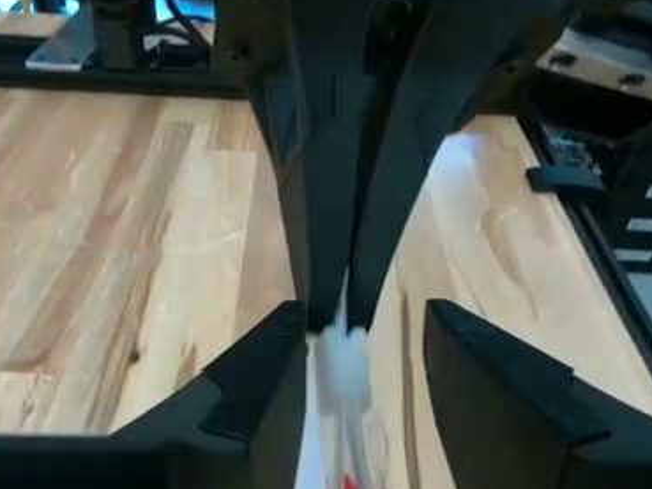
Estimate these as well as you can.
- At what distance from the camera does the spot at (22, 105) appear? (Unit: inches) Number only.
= 19.2
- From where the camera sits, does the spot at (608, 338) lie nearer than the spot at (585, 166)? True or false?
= True.
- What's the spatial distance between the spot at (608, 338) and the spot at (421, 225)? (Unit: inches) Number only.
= 5.3
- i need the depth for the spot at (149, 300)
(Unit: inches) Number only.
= 13.0
